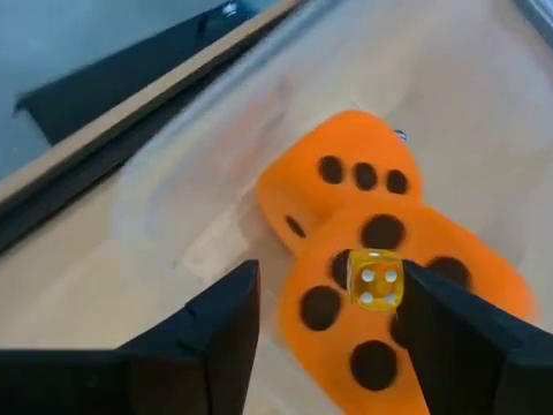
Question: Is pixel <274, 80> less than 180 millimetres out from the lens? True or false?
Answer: false

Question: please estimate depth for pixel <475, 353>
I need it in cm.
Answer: 6.5

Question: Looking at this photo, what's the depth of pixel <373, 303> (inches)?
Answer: 4.0

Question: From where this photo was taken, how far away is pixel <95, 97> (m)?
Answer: 0.274

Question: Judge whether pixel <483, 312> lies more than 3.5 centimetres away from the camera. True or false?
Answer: true

